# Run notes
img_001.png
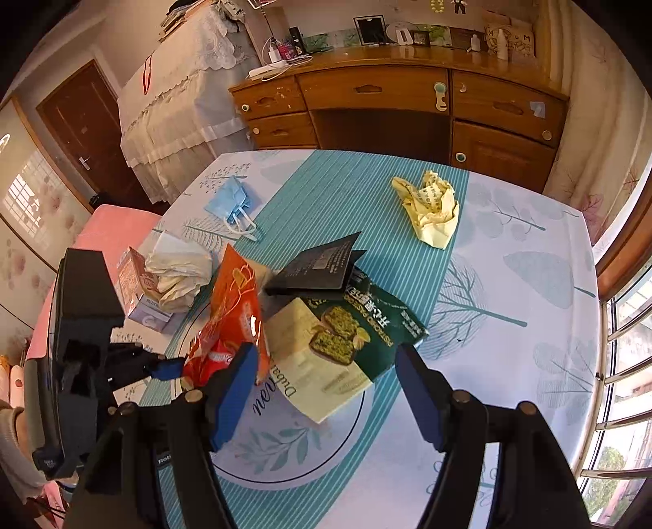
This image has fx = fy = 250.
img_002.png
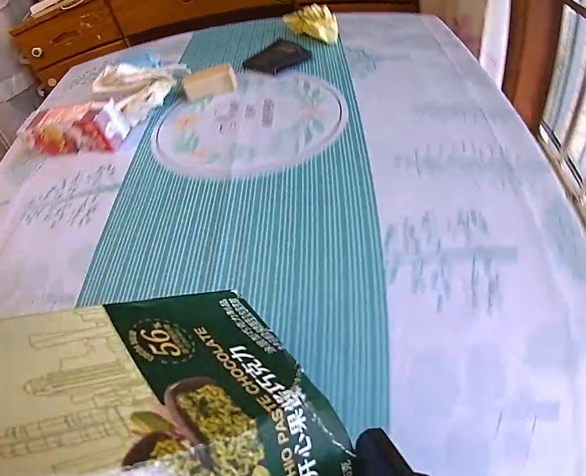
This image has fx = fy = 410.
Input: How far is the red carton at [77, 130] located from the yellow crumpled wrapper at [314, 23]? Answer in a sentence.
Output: The distance of the red carton at [77, 130] from the yellow crumpled wrapper at [314, 23] is about 32.9 cm.
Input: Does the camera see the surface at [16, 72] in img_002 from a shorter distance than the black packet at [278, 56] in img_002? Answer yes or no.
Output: No.
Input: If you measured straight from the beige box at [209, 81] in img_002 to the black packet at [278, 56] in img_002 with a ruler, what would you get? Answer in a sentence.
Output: From the beige box at [209, 81] in img_002 to the black packet at [278, 56] in img_002 it is 9.8 cm.
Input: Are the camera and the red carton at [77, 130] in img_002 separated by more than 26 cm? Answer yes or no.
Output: Yes.
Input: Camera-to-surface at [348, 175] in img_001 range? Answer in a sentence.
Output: The range from the camera to the surface at [348, 175] in img_001 is 29.8 cm.
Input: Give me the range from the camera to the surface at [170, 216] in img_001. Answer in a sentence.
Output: The depth of the surface at [170, 216] in img_001 is 38.2 cm.
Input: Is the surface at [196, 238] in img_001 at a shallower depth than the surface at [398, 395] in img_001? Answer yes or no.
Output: No.
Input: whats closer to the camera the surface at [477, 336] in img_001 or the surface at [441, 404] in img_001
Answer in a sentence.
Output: Of the surface at [477, 336] in img_001 and the surface at [441, 404] in img_001, the lower depth value goes to the surface at [441, 404] in img_001.
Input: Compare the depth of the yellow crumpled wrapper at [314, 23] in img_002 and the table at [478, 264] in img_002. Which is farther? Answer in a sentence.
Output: Between the yellow crumpled wrapper at [314, 23] in img_002 and the table at [478, 264] in img_002, the one lying at greater depth is the yellow crumpled wrapper.
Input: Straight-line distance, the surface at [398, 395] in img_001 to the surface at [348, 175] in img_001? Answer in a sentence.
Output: The actual distance between the surface at [398, 395] in img_001 and the surface at [348, 175] in img_001 is close to 25.8 cm.
